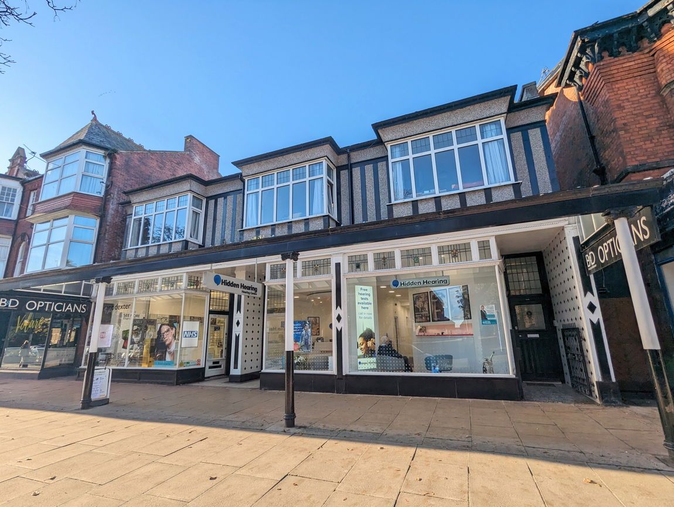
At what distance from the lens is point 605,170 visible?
8.25 meters

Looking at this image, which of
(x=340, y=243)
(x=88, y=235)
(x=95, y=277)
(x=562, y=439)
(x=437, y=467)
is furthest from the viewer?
(x=88, y=235)

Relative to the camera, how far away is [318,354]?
959 centimetres

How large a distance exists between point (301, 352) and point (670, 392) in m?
7.93

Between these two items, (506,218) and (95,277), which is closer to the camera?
(506,218)

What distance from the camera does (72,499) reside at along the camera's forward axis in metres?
3.49

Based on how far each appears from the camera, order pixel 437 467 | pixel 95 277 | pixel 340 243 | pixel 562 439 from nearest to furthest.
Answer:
1. pixel 437 467
2. pixel 562 439
3. pixel 340 243
4. pixel 95 277

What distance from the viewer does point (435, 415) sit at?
627 cm

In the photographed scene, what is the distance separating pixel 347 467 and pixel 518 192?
26.1ft

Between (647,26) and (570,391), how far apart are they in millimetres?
8747

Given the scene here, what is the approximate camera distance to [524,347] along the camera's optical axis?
31.8 ft

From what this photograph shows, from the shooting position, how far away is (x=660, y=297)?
6.38m

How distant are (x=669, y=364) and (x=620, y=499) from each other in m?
4.28

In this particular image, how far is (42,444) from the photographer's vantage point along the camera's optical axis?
530 centimetres

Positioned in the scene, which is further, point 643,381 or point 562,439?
point 643,381

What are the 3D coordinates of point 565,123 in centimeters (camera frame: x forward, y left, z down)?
(1084, -768, -437)

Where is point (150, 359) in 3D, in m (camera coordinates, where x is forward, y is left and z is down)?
(11.84, 6.82, 3.89)

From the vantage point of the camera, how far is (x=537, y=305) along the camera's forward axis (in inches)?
385

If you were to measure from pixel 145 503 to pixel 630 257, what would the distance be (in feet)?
21.7

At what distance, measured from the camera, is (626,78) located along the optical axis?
7.69 m

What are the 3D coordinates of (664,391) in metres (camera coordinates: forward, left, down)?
(4.05, -4.12, 1.73)

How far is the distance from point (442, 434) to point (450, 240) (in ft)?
15.5

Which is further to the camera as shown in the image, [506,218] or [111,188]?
[111,188]
